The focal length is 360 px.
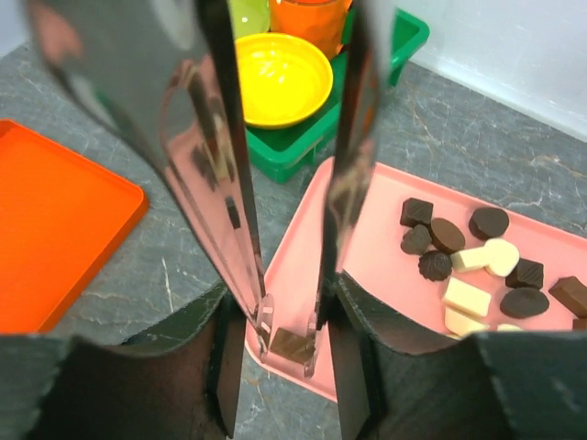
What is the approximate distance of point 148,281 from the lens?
32.0 centimetres

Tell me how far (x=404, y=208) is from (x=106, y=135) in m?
0.326

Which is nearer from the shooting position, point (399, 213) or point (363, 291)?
point (363, 291)

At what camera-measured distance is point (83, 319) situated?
1.000ft

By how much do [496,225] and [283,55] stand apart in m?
0.272

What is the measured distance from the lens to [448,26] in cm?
41.5

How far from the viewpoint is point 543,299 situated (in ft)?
0.981

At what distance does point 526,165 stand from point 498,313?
175 mm

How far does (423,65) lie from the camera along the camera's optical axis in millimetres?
450

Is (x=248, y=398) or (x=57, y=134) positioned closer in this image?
(x=248, y=398)

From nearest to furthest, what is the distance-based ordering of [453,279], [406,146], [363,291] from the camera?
[363,291] < [453,279] < [406,146]

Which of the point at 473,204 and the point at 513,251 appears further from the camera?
the point at 473,204

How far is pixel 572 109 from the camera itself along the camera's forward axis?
406mm

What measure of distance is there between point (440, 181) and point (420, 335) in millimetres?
331

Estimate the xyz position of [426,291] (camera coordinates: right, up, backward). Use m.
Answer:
(0.119, -0.063, -0.317)

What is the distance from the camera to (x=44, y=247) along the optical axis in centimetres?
33.2

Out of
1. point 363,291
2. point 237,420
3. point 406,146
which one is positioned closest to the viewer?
point 363,291

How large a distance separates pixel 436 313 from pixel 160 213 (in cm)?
27.1

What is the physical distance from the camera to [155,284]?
0.319 metres

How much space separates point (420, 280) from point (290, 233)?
125 mm

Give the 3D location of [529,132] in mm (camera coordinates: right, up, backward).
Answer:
(270, 100, -402)

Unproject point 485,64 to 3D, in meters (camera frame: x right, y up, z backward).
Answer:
(0.231, 0.187, -0.423)

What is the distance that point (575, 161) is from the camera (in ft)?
1.265
